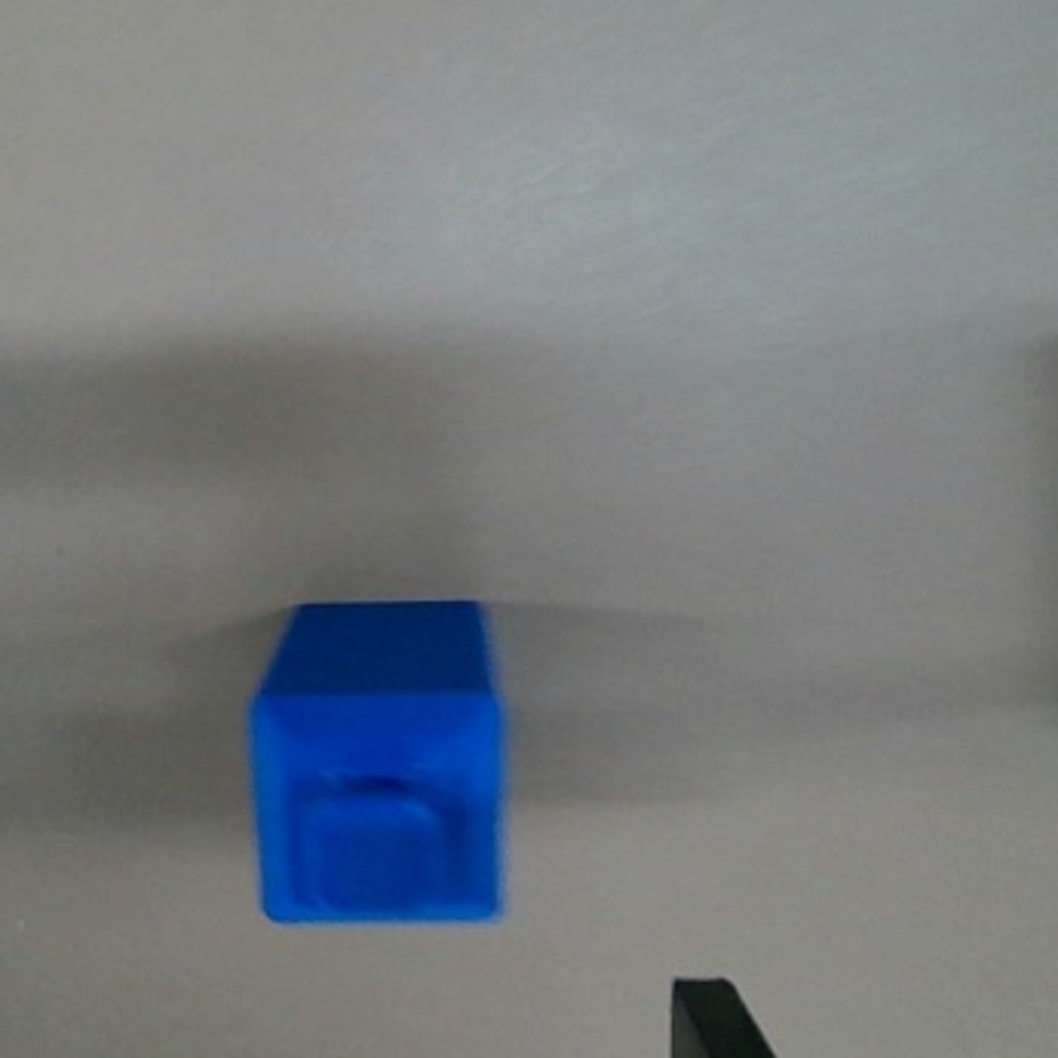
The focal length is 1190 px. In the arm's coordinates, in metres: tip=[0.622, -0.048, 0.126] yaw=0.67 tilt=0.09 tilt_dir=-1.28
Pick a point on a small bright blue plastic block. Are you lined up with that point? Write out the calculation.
Small bright blue plastic block: at (375, 719)
Spot straight below the gripper: (363, 799)
Error right in the picture ≈ 0.002 m
Error up in the picture ≈ 0.012 m
Picture right, in the arm's axes = (cos(yaw), sin(yaw)) = (cos(0.67), sin(0.67)) = (0.784, 0.621)
Picture up, in the arm's axes = (-sin(yaw), cos(yaw)) = (-0.621, 0.784)
Move = error right × picture right + error up × picture up = 0.002 × (0.784, 0.621) + 0.012 × (-0.621, 0.784) = (-0.006, 0.011) m
New position = tip + move = (0.622, -0.048) + (-0.006, 0.011) = (0.616, -0.037) m
Distance to move = √((-0.006)² + 0.011²) = 0.013 m
Lined up (within 0.02 m)? 0.013 < 0.02, so yes
